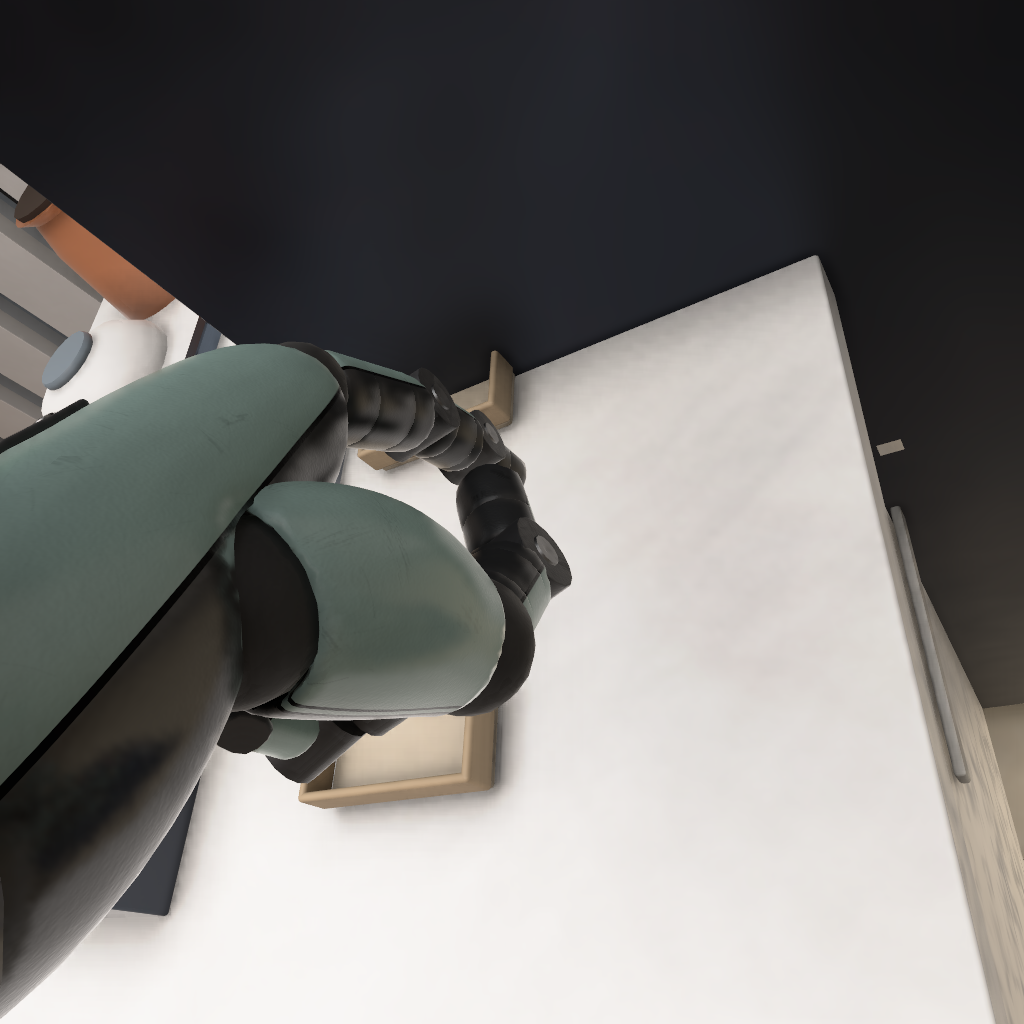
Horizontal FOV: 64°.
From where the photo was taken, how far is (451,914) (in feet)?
1.00

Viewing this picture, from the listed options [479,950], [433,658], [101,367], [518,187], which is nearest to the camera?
[433,658]

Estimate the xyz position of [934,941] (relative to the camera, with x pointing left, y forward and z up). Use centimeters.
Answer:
(-11.4, 22.0, -11.6)

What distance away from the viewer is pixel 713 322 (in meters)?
0.37

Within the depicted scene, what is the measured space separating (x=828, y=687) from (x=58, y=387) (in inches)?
26.33

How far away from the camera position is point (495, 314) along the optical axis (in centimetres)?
39.3

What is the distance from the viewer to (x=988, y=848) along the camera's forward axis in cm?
51.1

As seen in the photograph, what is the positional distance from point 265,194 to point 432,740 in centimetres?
24.0

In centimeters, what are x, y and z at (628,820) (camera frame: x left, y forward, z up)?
(-4.1, 28.3, -10.8)

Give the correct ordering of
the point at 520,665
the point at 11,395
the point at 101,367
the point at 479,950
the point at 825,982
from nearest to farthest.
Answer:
the point at 520,665 < the point at 825,982 < the point at 479,950 < the point at 101,367 < the point at 11,395

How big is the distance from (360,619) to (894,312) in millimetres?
366

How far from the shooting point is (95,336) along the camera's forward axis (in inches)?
27.86

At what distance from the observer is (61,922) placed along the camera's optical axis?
6.2cm

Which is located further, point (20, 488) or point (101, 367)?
point (101, 367)

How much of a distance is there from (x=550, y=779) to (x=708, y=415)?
0.536 ft

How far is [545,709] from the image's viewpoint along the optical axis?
0.32 meters

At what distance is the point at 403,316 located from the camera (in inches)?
15.62

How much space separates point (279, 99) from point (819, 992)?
346 mm

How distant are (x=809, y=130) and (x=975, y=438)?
23.8 centimetres

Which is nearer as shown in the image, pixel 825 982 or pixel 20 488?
pixel 20 488

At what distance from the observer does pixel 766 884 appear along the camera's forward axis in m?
0.25

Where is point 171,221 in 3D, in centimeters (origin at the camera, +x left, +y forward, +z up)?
(14.8, 35.4, 12.7)

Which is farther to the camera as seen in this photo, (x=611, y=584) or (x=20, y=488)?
(x=611, y=584)
